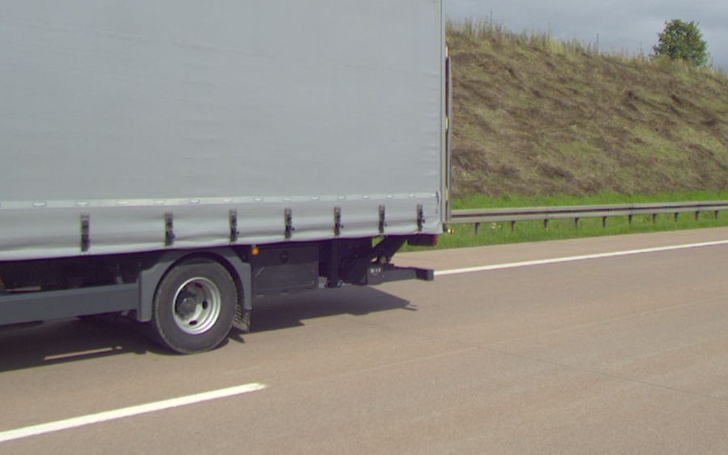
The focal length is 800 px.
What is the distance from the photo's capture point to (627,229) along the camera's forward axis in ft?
71.6

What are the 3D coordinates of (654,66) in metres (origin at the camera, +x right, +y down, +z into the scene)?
(18.73, -10.03, 51.87)

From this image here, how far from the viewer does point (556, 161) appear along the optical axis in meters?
30.3

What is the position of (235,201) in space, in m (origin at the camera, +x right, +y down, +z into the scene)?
(-1.15, -0.22, 7.18)

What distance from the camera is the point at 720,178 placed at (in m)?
37.0

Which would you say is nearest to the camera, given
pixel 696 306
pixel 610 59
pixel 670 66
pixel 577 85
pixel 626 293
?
pixel 696 306

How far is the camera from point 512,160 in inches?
1128

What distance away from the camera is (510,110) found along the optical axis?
32435 millimetres

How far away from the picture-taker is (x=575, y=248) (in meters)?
16.6

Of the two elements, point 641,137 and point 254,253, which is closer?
point 254,253

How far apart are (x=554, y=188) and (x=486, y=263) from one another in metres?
15.0

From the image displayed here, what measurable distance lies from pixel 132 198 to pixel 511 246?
11.9 m

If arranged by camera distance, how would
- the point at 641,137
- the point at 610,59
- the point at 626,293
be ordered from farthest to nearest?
the point at 610,59 → the point at 641,137 → the point at 626,293

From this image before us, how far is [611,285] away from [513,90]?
25390mm

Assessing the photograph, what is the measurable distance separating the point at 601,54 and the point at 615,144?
15.6m

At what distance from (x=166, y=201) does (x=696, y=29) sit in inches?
2662

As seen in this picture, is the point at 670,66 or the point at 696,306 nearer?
the point at 696,306

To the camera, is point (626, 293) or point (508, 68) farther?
point (508, 68)

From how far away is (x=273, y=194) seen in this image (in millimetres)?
7099

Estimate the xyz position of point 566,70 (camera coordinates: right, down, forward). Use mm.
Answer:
(10529, -7907, 41766)

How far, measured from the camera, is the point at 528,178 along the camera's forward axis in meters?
27.8

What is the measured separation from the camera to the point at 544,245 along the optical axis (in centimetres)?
1734

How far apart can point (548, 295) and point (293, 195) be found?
4.23 m
